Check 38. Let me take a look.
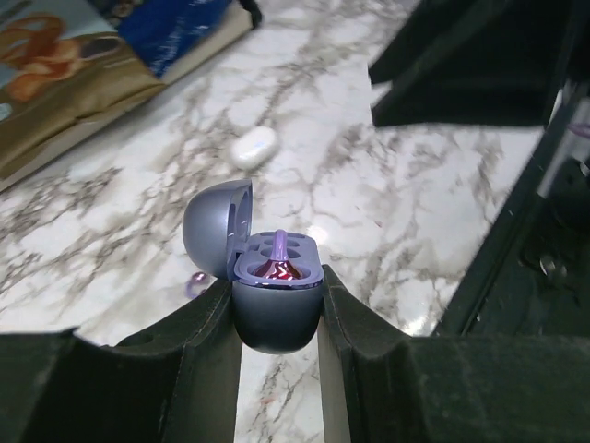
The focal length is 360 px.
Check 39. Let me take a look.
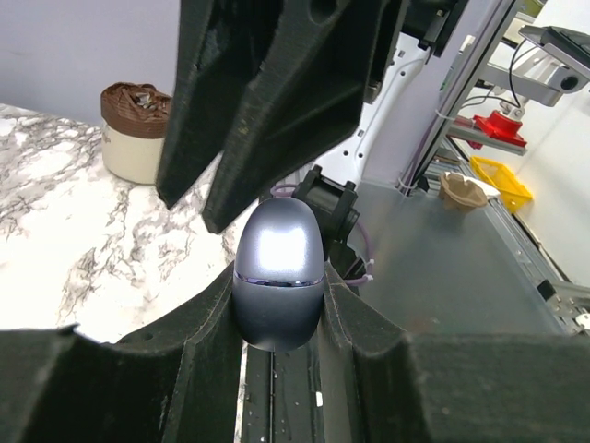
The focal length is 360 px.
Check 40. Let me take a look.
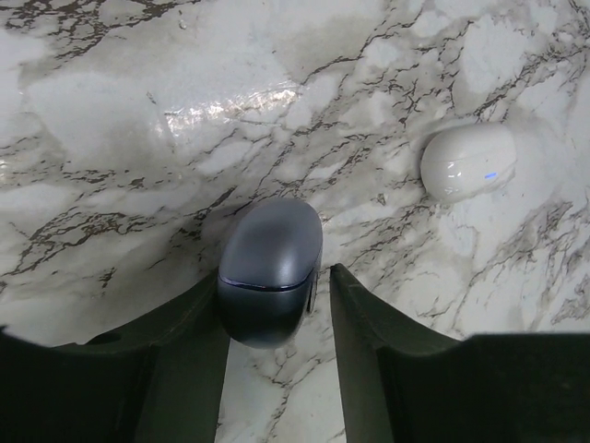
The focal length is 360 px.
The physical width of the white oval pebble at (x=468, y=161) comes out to 3.7 centimeters.
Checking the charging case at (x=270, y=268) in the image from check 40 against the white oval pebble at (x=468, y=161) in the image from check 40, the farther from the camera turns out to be the white oval pebble.
